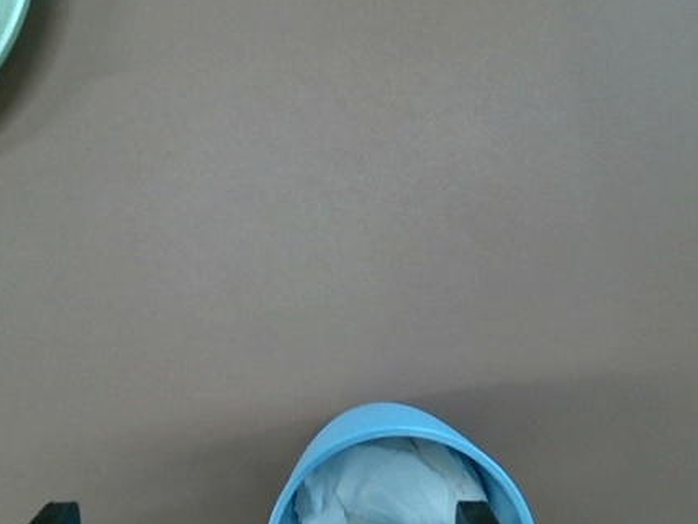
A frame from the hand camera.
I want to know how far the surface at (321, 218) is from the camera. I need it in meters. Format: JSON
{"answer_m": 0.285}
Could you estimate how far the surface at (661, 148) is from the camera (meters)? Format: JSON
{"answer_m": 0.289}
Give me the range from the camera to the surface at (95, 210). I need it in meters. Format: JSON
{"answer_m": 0.284}
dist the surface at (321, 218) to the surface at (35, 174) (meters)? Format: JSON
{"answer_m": 0.134}
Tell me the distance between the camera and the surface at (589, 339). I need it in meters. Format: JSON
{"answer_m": 0.284}
